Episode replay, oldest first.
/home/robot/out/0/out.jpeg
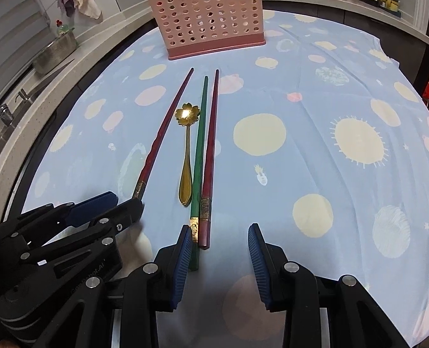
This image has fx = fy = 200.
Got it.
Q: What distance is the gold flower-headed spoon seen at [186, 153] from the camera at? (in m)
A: It's roughly 0.189 m from the lens.
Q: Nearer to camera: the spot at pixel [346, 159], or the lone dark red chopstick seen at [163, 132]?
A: That's the spot at pixel [346, 159].
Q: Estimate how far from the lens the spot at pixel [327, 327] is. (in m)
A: I'd estimate 0.087 m.
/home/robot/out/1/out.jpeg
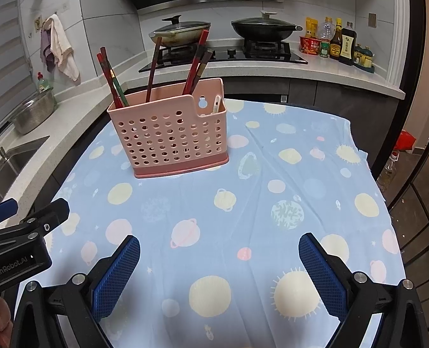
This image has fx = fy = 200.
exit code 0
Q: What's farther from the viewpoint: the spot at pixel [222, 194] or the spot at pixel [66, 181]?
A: The spot at pixel [66, 181] is the more distant one.
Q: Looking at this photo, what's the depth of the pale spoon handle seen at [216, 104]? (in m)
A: The camera is 0.335 m from the pale spoon handle seen at [216, 104].
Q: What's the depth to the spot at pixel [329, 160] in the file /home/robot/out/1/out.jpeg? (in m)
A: The spot at pixel [329, 160] in the file /home/robot/out/1/out.jpeg sits about 0.351 m away.
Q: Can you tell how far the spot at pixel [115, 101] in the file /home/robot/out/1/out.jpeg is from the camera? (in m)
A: It's roughly 0.291 m from the lens.
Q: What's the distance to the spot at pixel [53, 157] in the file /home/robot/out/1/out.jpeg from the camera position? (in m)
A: I'd estimate 0.382 m.
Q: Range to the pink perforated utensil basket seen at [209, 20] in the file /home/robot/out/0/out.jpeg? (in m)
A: The pink perforated utensil basket seen at [209, 20] in the file /home/robot/out/0/out.jpeg sits about 0.257 m away.
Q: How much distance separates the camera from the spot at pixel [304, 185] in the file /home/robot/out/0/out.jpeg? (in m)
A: 0.149 m, roughly.
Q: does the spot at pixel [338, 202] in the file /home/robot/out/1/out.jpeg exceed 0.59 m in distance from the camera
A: No
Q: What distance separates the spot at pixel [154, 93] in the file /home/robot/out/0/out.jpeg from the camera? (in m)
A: Its depth is about 0.261 m.
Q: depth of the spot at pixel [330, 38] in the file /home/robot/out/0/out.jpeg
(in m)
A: Close to 0.297 m.
